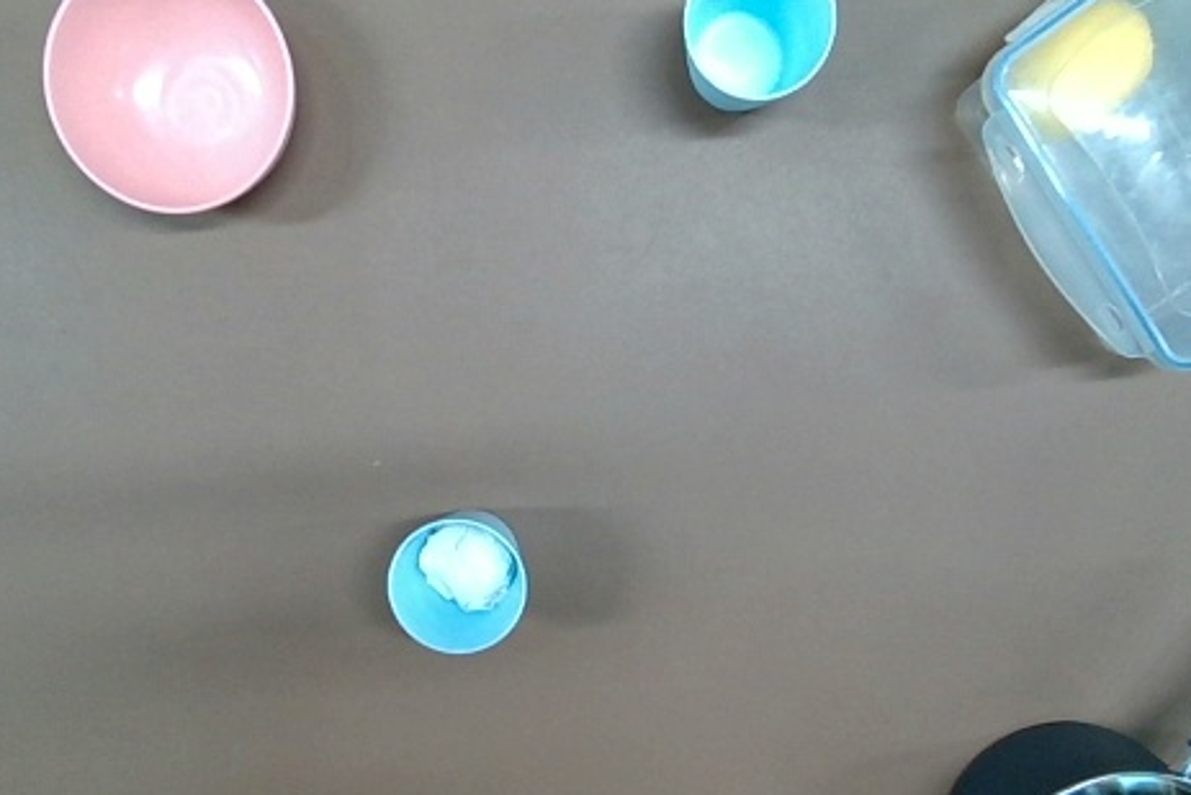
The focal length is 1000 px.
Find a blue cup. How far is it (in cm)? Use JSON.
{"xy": [762, 9], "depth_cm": 55.2}
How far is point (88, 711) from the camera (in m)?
0.65
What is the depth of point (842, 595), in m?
0.63
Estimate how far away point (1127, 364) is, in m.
0.60
